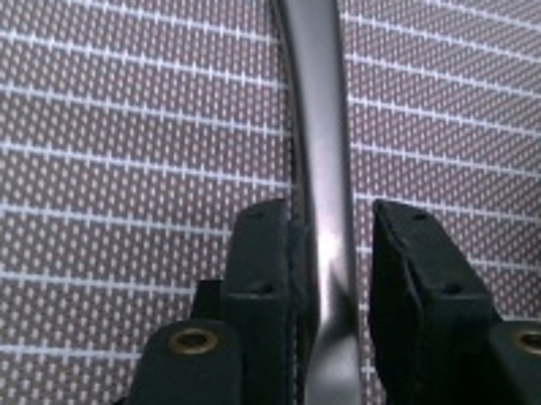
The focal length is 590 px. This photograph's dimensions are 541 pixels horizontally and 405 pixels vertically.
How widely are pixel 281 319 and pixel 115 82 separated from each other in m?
0.075

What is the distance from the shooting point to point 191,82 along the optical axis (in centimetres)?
13.2

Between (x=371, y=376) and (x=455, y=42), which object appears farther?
(x=455, y=42)

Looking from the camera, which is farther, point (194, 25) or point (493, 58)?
point (493, 58)

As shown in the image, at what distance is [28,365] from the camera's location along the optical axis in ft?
0.325

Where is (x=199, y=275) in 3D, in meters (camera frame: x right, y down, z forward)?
(-0.014, 0.014, 0.114)

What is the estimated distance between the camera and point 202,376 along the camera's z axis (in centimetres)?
6.3

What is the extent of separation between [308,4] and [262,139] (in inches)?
1.28

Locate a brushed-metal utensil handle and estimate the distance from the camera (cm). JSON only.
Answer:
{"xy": [322, 153], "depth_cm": 11.1}

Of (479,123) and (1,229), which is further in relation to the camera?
(479,123)

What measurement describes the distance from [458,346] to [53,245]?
0.240 feet

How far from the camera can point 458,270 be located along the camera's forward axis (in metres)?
0.080

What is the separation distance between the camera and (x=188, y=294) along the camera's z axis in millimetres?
112

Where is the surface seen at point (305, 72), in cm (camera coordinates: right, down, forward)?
(0.8, -2.9, 13.2)

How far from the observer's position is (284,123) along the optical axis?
134mm

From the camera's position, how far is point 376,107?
0.472ft

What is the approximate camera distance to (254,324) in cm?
7.3

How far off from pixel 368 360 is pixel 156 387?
0.154 ft
